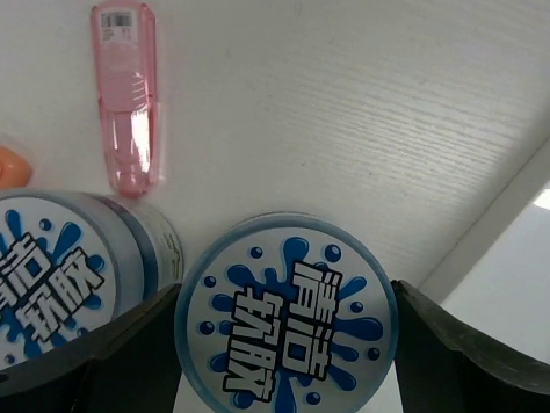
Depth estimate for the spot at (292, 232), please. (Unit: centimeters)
12.8 centimeters
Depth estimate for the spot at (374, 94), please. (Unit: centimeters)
21.0 centimeters
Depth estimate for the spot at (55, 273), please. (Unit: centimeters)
14.5 centimeters
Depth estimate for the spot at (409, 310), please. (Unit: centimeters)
11.7 centimeters
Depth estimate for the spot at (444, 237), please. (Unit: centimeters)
20.7 centimeters
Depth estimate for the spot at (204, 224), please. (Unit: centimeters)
21.3 centimeters
